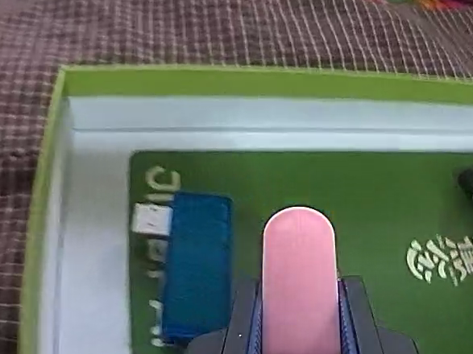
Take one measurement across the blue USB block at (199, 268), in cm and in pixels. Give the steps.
Actual span ≈ 2.1 cm
Opposite edges: (165, 266), (231, 270)
Apparent span = √((231 − 165)² + (270 − 266)²) = 66 px
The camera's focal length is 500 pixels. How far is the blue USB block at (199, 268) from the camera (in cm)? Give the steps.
Distance = focal length × actual span / apparent span = 500 × 2.1 / 66 = 15.9 cm
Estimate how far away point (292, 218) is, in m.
0.123
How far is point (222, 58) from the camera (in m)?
0.256
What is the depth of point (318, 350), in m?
0.104
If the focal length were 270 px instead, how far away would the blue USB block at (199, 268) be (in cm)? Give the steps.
Distance = focal length × actual span / apparent span = 270 × 2.1 / 66 = 8.6 cm
